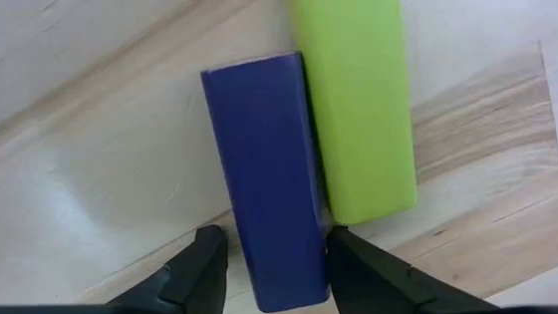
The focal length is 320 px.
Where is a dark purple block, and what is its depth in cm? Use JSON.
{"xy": [255, 90], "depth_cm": 7.6}
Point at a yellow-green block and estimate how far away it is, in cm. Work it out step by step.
Pixel: (348, 30)
Endpoints: (315, 113), (408, 96)
Size in pixels = √((408 - 315)² + (113 - 96)²) = 95 px
Real size ≈ 2.3 cm
Distance from the camera = focal length · real size / size in pixels = 320 · 2.3 / 95 = 7.7 cm
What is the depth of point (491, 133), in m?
0.099
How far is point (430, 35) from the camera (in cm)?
8.7
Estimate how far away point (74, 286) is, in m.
0.110
